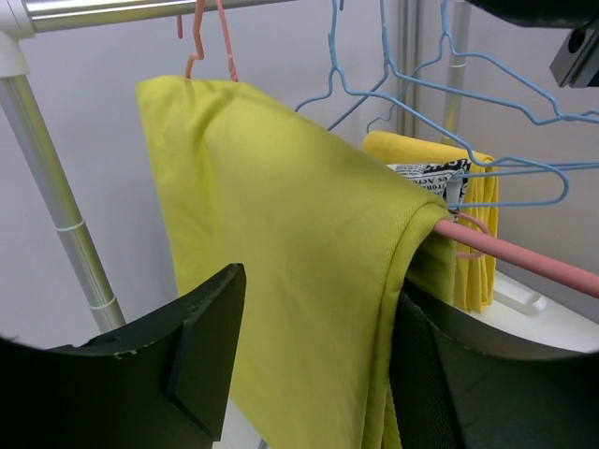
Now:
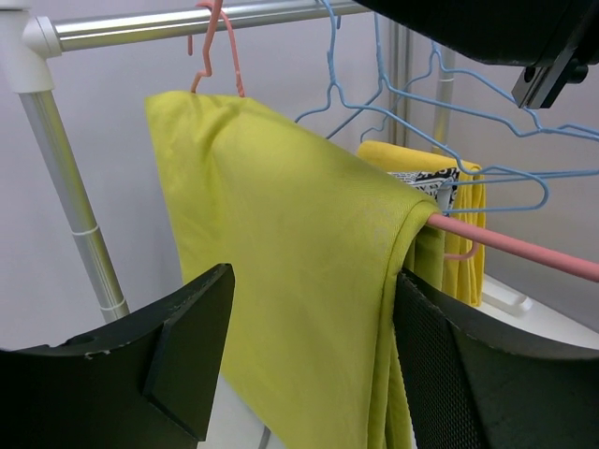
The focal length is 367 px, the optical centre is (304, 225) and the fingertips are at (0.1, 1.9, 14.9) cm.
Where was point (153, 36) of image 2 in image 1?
[138, 15]
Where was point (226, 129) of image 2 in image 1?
[219, 117]
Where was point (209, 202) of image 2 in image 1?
[201, 196]
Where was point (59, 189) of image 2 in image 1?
[39, 181]
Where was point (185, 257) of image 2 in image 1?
[178, 254]
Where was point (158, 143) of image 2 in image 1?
[150, 131]
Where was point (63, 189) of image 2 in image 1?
[43, 181]
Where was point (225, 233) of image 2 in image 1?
[218, 229]
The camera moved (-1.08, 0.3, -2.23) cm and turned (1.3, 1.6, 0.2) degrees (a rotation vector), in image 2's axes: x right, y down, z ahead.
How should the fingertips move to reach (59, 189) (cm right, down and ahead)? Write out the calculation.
Same point in image 1: (39, 181)
Lens distortion: small
Corrected for the turn = (39, 181) rotated by (-1.3, -1.6, -0.2) degrees = (24, 190)
Shift in x = 24 - 59 = -35 px
Pixels from centre = 24 - 304 = -280 px
Depth = (focal length · move right - pixels from centre · move ahead) / shift = (367 · (-1.08) - (-280) · (-2.23)) / (-35) = (-396.36 - 624.4) / (-35) = -1020.76 / (-35) = 29.2 cm
Right of the camera ≈ -19.8 cm
Down from the camera ≈ -2.9 cm
Offset = (right, down, depth) - fingertips = (-19.8, -2.9, 29.2) - (0.1, 1.9, 14.9) = (-19.9, -4.8, 14.3) cm
Would closing now pinch that exact spot? no
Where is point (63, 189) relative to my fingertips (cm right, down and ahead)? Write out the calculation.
Same point in image 1: (43, 181)
Lens distortion: small
Corrected for the turn = (43, 181) rotated by (-1.3, -1.6, -0.2) degrees = (28, 190)
Shift in x = 28 - 63 = -35 px
Pixels from centre = 28 - 304 = -276 px
Depth = (focal length · move right - pixels from centre · move ahead) / shift = (367 · (-1.08) - (-276) · (-2.23)) / (-35) = (-396.36 - 615.48) / (-35) = -1011.84 / (-35) = 28.9 cm
Right of the camera ≈ -19.3 cm
Down from the camera ≈ -2.9 cm
Offset = (right, down, depth) - fingertips = (-19.3, -2.9, 28.9) - (0.1, 1.9, 14.9) = (-19.4, -4.8, 14.0) cm
Would closing now pinch that exact spot? no
